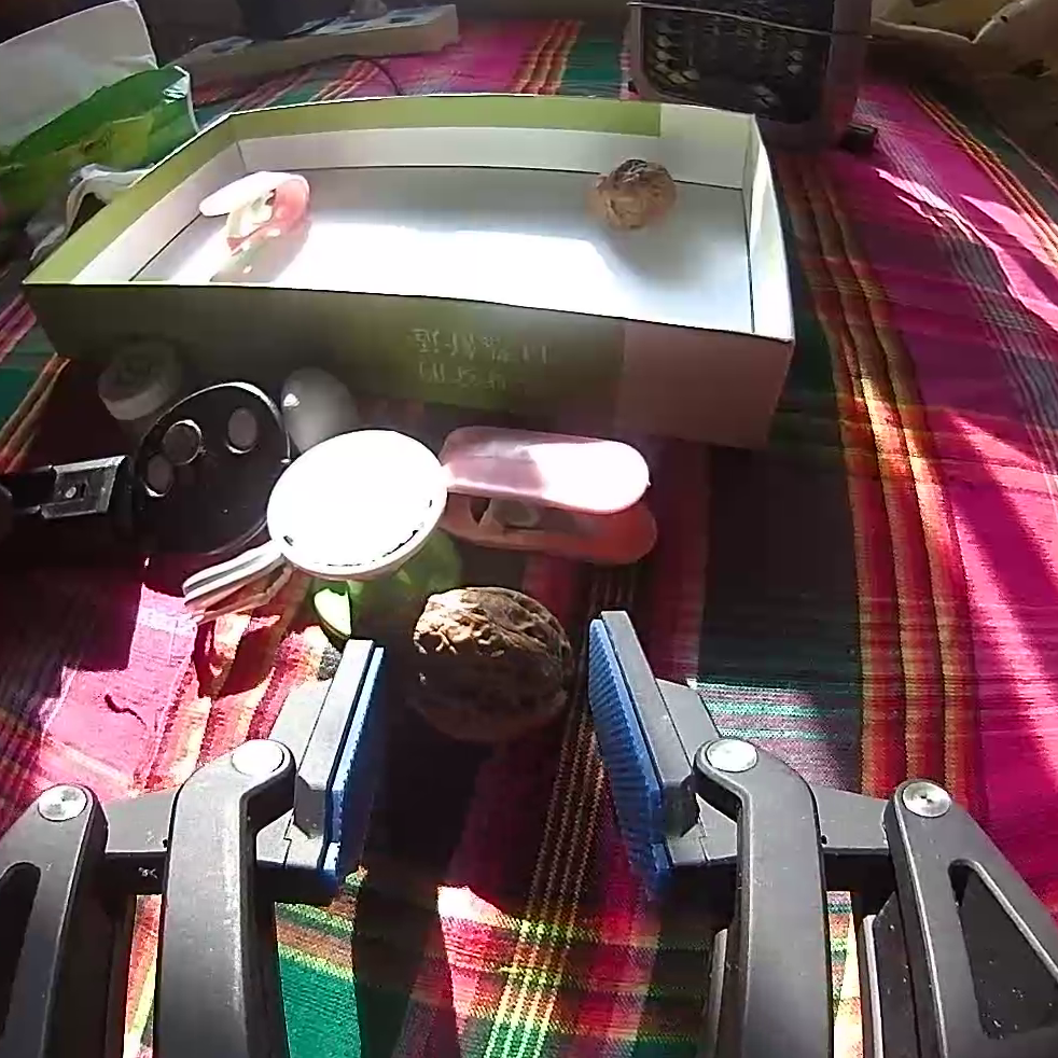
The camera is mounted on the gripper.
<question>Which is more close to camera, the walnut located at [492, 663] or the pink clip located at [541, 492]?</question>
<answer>The walnut, it seems.</answer>
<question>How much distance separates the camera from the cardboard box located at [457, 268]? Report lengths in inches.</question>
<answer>Estimated at 8.6 inches.</answer>
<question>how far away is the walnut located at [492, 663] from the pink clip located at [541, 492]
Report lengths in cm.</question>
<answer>Roughly 3.7 centimeters in a straight line.</answer>
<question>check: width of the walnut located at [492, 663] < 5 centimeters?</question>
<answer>yes</answer>
